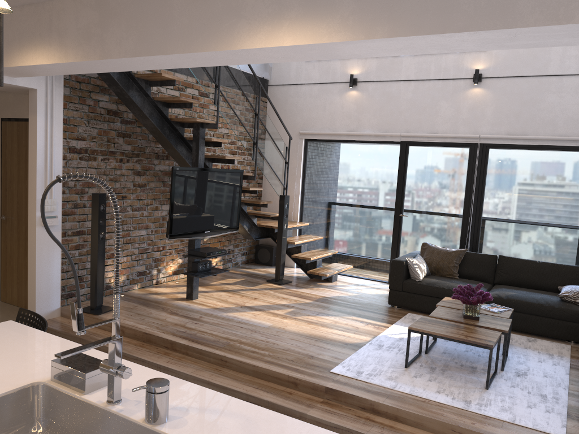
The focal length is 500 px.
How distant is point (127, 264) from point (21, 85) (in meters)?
2.26

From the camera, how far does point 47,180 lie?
4.87m

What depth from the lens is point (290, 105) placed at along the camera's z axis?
7.84 metres

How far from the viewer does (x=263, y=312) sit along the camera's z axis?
545cm

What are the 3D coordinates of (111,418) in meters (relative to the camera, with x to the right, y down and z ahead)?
(-0.61, 0.67, 1.73)

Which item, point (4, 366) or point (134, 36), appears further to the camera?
point (134, 36)

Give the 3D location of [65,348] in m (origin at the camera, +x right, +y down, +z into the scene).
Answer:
(-1.00, 0.55, 2.25)

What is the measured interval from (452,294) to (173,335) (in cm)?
304

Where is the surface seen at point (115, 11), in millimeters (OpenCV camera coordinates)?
(-1146, -1406, 3306)

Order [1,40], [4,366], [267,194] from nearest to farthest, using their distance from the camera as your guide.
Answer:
[1,40] → [4,366] → [267,194]

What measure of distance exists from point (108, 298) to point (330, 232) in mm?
3454

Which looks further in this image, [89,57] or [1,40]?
[89,57]

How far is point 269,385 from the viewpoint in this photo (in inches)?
152

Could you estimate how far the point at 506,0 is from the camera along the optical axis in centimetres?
214

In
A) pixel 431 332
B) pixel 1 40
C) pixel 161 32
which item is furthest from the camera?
pixel 431 332

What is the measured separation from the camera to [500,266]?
19.7 ft

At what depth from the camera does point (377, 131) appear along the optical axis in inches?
282

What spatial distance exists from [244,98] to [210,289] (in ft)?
7.80

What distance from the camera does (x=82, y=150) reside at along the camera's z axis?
5.19 metres

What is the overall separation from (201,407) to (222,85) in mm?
4351

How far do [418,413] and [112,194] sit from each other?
261 centimetres

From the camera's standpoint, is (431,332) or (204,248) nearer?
(431,332)

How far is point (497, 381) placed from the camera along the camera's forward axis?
396 cm
